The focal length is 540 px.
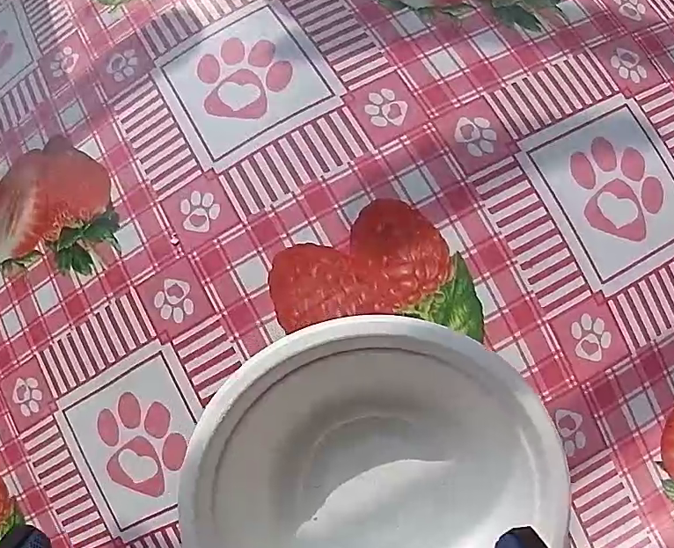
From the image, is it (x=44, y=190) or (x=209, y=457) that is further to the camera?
(x=44, y=190)

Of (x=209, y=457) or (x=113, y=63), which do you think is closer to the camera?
(x=209, y=457)

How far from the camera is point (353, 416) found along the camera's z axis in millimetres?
211

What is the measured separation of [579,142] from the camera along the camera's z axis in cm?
23.0

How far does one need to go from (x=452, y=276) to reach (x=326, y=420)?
0.262 ft

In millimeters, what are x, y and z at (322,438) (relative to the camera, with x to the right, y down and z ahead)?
(-5, 66, 213)

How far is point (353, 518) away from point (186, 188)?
16.4 centimetres

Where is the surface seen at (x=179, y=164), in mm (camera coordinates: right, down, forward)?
(-73, -54, 247)

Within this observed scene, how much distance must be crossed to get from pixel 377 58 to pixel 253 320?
13.6cm

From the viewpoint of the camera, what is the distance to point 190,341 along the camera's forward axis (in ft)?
0.767

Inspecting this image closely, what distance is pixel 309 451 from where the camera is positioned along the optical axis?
0.694ft

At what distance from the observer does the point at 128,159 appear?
0.822 ft

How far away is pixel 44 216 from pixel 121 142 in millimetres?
56

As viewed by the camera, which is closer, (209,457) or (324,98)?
(209,457)

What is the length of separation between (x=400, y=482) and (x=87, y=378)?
6.05 inches

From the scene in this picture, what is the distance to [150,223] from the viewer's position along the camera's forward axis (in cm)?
24.4

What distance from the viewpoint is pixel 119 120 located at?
10.03 inches

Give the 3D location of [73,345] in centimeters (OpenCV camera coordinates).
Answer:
(-12.7, 3.2, 24.1)

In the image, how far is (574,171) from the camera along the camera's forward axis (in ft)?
0.749

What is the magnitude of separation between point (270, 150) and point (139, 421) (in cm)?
13.8

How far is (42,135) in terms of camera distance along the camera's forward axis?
260 millimetres
